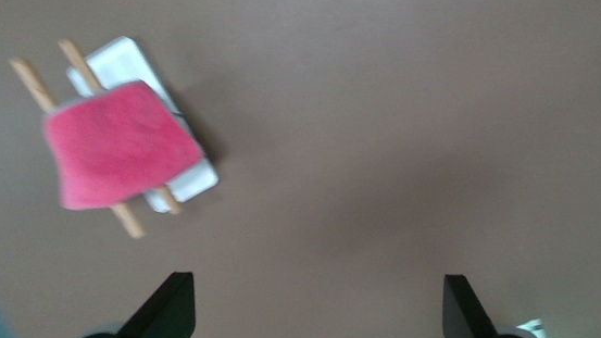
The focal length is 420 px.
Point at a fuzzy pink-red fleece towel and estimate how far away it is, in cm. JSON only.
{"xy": [119, 144], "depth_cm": 49.2}
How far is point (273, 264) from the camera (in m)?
0.642
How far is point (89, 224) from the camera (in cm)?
63.7
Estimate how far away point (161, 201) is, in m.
0.622
